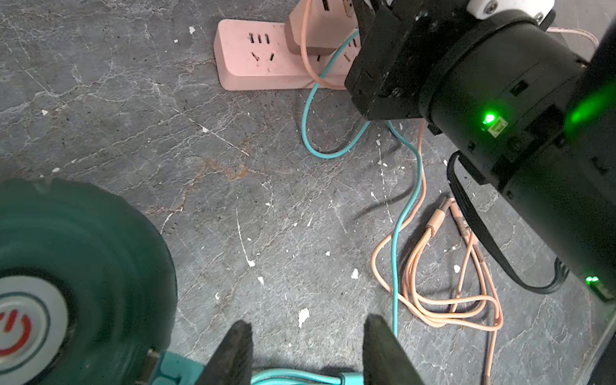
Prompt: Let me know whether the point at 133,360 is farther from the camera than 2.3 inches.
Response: Yes.

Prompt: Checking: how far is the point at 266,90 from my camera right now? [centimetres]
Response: About 26.7 centimetres from the camera.

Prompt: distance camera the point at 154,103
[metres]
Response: Approximately 0.226 metres.

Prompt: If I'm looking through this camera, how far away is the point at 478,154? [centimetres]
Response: 13.8 centimetres from the camera.

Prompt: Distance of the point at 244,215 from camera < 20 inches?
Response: Yes.

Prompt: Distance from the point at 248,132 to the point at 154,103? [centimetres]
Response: Around 6.8 centimetres.

